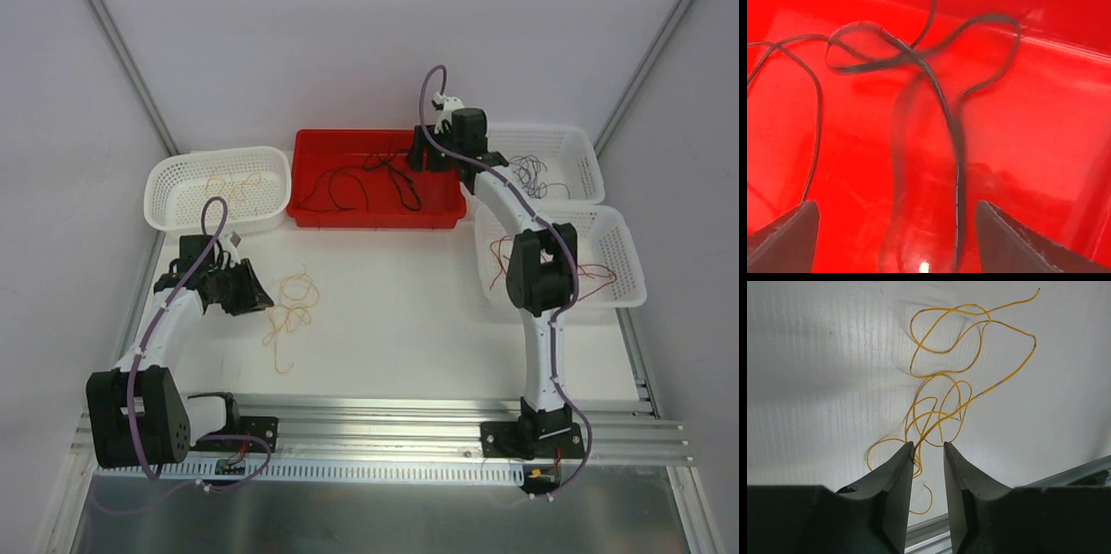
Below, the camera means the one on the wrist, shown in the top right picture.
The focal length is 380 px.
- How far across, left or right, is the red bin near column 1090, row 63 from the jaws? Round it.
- 15 cm to the right
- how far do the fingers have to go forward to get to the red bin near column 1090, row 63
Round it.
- 16 cm
